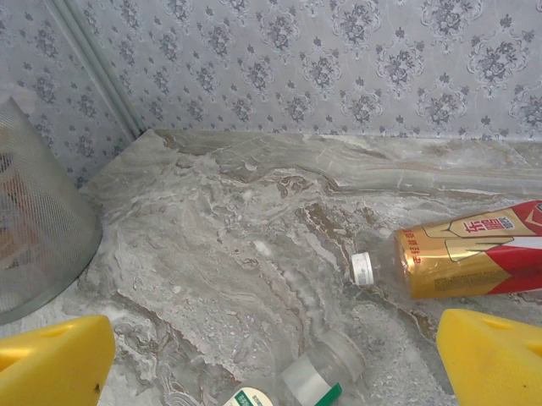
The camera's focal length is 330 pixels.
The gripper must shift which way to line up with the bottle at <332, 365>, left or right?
right

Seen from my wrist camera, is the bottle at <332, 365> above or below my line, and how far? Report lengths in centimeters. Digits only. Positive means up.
-14.6

